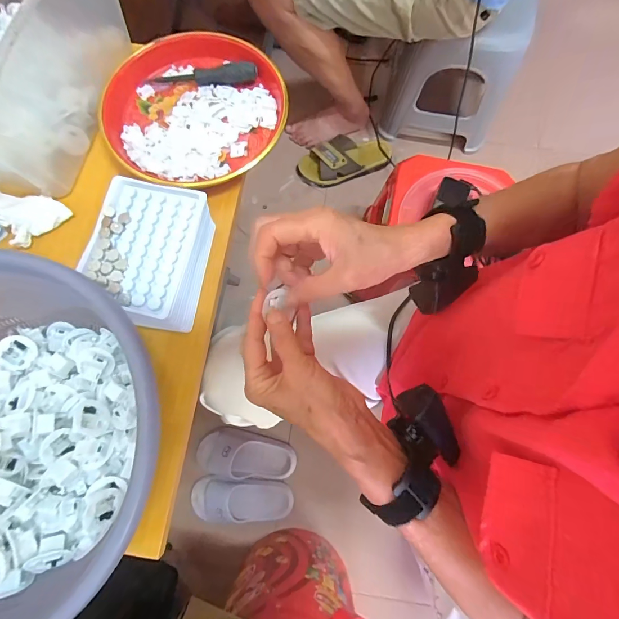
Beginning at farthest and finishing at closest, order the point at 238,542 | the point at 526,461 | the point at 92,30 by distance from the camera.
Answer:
the point at 238,542
the point at 92,30
the point at 526,461

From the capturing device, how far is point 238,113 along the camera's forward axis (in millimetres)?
436

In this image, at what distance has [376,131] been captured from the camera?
3.370 feet

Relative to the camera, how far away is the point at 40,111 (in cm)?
41.6

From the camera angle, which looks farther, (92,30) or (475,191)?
(475,191)

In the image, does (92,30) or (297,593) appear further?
(297,593)

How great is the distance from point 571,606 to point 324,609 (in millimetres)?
486

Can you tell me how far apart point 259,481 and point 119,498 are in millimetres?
553

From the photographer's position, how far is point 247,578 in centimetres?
61.4

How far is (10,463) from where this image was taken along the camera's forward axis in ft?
0.987

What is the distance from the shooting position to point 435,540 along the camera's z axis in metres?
0.242

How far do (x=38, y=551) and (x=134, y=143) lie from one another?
41.9 centimetres

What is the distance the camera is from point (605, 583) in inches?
5.91

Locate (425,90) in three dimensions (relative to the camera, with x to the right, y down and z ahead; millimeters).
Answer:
(293, -552, 864)

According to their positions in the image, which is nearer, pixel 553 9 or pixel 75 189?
pixel 75 189

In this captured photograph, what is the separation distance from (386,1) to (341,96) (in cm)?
26.0

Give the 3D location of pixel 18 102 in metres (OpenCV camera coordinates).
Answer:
(-0.341, -0.243, 0.402)

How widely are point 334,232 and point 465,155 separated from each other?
977mm

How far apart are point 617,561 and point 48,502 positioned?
385mm

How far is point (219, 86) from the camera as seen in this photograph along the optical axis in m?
0.445

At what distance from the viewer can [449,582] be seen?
0.249 m

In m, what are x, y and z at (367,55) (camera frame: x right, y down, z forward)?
(0.183, -0.800, 1.078)

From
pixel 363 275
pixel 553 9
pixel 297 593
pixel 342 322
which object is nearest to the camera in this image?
pixel 363 275
